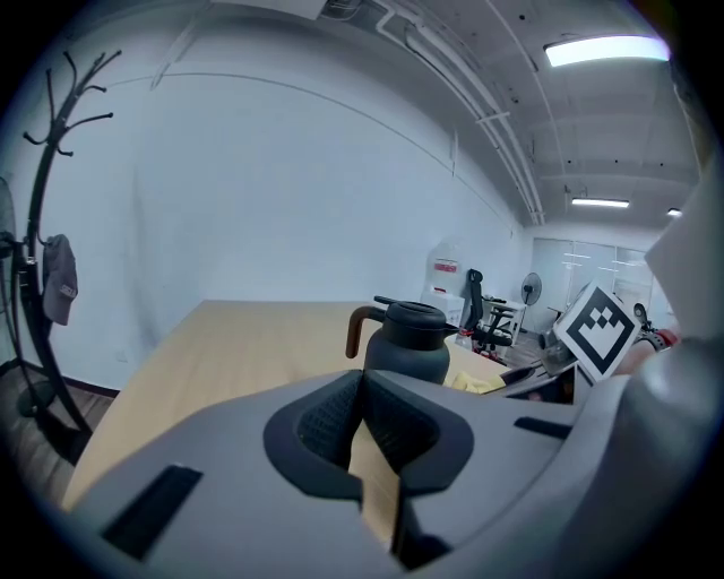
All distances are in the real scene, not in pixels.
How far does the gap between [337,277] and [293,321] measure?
49.2 centimetres

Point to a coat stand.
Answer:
(37, 206)

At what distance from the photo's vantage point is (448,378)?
1.410ft

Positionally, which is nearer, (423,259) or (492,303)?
(423,259)

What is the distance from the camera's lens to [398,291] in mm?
1418

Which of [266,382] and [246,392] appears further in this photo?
[266,382]

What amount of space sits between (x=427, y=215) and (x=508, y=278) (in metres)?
2.747

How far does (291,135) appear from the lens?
2.659ft

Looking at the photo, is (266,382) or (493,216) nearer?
(266,382)

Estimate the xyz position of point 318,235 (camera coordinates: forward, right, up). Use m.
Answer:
(1.018, -0.269, 0.308)

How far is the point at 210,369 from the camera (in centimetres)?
31.4

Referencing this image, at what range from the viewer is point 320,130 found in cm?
88.6

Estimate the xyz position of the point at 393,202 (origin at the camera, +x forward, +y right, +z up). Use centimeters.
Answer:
(124.8, 24.1, 64.4)

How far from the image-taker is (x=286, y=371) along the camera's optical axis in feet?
1.267

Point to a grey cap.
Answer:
[58, 281]

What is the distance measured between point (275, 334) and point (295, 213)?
2.315ft

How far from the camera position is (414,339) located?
227 millimetres

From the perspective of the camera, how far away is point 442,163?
57.90 inches

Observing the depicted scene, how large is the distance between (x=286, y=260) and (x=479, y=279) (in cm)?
224.8
